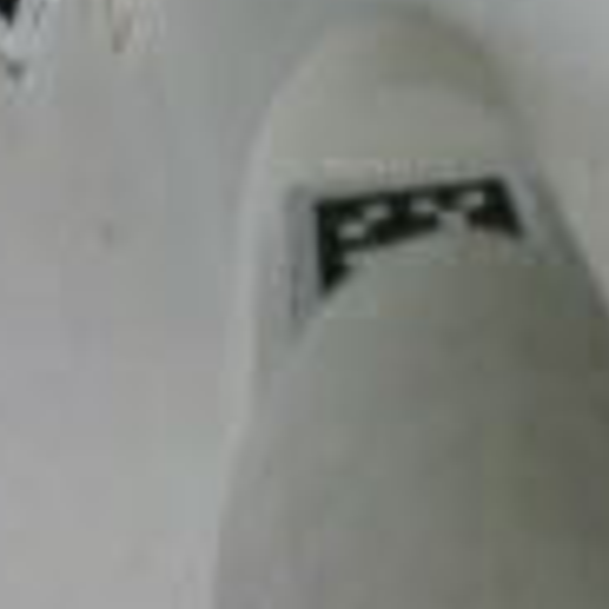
Camera-to-surface at (460, 334) range? Use millimetres. A rough figure will do.
76 mm
What is the depth value of the surface at (49, 43)? Use millimetres. A rough figure will do.
140 mm
If you measured from the camera, how much farther would the surface at (321, 109) be than the surface at (354, 559)? Use millimetres. A rough figure will do.
73 mm
Tell me whether the surface at (453, 142) is closer to the camera than the surface at (393, 294). Reply YES or NO.
NO
Find the distance between the surface at (122, 466) and the camera. Use millimetres. A rough figure will do.
151 mm
Between the surface at (460, 334) and the surface at (393, 294), what's the distance? Use millimetres. A rough figure will do.
7 mm
